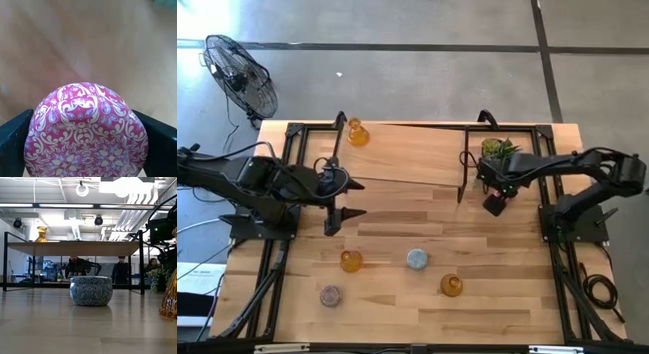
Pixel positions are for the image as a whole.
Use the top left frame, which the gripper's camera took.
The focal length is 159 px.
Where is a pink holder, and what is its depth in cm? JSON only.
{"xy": [85, 130], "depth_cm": 6.9}
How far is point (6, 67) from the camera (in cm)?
9.9
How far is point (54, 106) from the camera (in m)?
0.070
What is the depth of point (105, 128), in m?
0.068
